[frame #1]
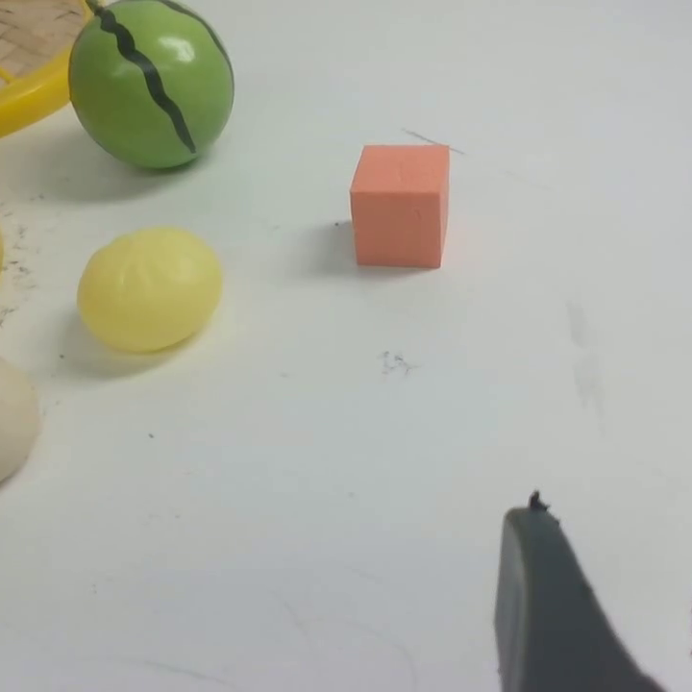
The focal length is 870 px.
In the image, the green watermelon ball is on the left.
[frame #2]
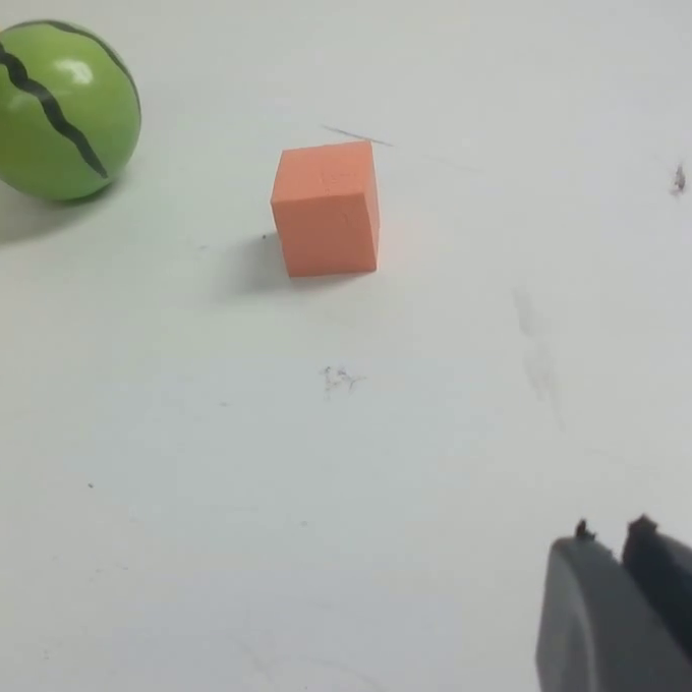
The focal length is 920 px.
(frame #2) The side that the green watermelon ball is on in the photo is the left.
